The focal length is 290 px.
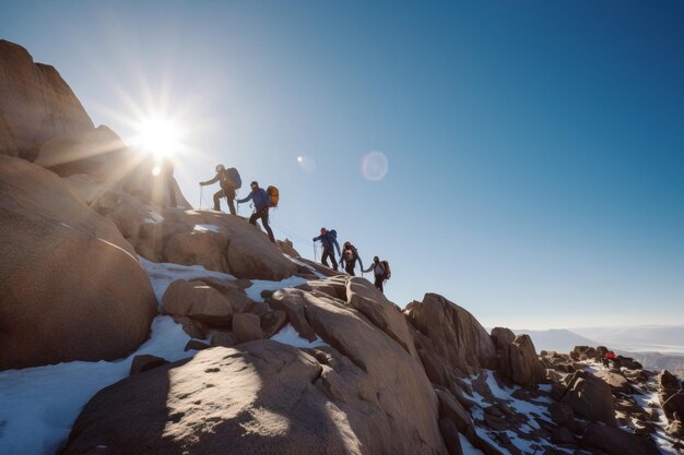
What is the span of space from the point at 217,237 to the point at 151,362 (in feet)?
31.0

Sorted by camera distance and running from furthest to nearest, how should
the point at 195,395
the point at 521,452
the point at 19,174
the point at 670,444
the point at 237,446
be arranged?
1. the point at 670,444
2. the point at 521,452
3. the point at 19,174
4. the point at 195,395
5. the point at 237,446

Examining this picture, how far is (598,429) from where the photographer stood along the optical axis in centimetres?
1588

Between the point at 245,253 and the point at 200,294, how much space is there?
584 cm

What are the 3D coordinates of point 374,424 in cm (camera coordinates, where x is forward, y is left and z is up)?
(718, -79, -487)

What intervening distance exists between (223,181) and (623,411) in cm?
3350

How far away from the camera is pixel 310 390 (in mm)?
6414

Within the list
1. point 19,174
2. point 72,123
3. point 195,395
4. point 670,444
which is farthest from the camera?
point 72,123

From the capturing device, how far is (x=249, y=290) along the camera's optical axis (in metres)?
12.9

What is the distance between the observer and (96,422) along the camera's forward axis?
15.4 ft

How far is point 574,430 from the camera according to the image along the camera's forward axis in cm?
1688

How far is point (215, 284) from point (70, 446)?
7738 millimetres

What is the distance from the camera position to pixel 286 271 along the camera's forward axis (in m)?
16.1

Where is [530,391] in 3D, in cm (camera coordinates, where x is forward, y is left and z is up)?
(2103, -1359, -1182)

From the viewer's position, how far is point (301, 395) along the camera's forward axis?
5.98 meters

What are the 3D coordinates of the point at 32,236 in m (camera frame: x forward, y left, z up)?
(7.08, 7.52, -0.21)

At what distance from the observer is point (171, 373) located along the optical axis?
609 cm

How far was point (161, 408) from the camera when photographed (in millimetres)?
4820

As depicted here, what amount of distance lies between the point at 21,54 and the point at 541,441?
141 feet

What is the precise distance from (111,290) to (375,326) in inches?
368

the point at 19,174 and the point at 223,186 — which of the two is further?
the point at 223,186

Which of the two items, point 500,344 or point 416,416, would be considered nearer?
point 416,416

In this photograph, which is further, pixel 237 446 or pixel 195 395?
pixel 195 395
